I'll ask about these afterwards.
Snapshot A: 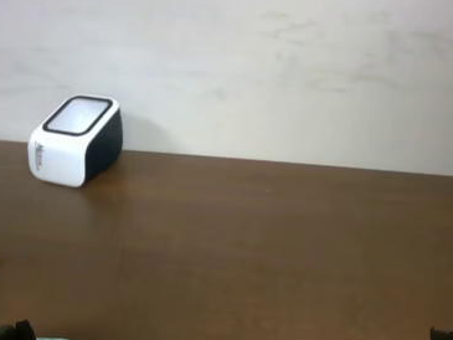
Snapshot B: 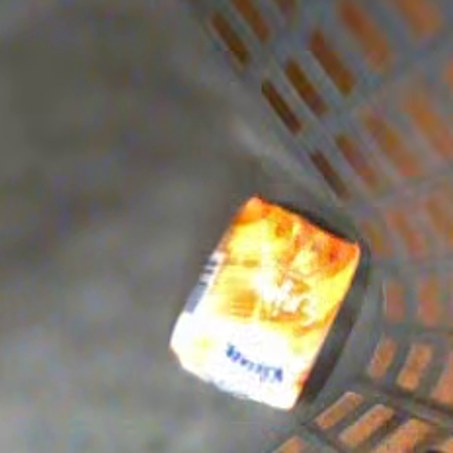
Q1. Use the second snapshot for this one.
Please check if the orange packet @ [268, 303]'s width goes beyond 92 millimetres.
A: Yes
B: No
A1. B

